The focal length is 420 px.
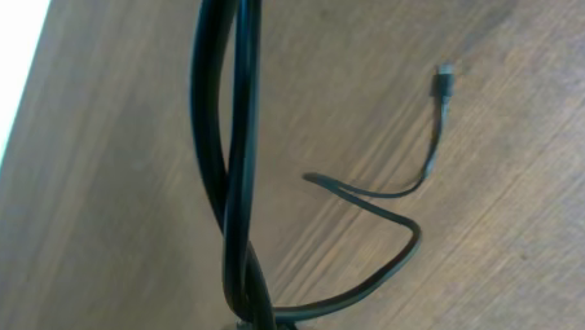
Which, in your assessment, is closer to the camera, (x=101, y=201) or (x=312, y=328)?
(x=312, y=328)

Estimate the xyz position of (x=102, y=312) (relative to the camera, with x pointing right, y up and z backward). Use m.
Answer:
(-0.228, -0.177, -0.485)

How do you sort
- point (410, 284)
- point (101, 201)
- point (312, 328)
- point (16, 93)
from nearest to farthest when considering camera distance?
point (410, 284) < point (312, 328) < point (101, 201) < point (16, 93)

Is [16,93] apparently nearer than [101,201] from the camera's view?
No

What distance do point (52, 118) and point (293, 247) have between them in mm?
333

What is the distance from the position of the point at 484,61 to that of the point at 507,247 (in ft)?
0.446

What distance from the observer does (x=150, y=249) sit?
44.5 centimetres

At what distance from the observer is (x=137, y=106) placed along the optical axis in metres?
0.433

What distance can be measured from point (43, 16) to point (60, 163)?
0.561 feet

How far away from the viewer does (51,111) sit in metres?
0.487

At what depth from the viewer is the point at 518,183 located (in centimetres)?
30.6

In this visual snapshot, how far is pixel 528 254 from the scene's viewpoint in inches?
12.08

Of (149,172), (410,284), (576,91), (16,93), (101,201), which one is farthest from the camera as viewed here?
(16,93)

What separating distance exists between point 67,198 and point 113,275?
109 millimetres

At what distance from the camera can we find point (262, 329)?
8.4 cm

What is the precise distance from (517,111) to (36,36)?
505 millimetres

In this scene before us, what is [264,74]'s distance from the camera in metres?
0.373

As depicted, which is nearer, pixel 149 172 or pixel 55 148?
pixel 149 172

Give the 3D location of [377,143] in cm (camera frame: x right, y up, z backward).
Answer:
(6.7, 1.7, -34.2)

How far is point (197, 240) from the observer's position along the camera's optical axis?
0.420 metres

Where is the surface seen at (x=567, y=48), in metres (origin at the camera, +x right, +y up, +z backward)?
(0.181, 0.077, -0.288)

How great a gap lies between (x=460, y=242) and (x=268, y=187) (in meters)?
0.166

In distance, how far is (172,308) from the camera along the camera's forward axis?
17.41 inches
